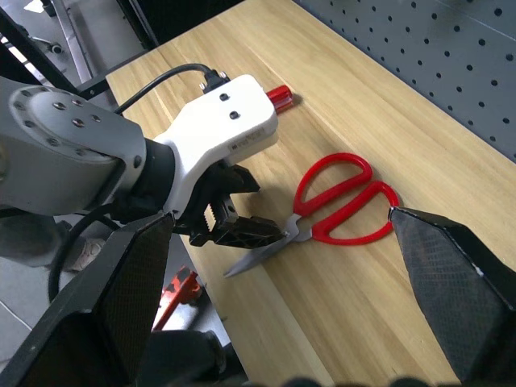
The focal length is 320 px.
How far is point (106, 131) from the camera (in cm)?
17.6
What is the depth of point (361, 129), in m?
0.33
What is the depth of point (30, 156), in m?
0.14
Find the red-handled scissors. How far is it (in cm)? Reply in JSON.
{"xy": [319, 231], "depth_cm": 28.1}
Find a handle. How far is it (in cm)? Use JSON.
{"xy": [303, 209], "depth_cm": 29.7}
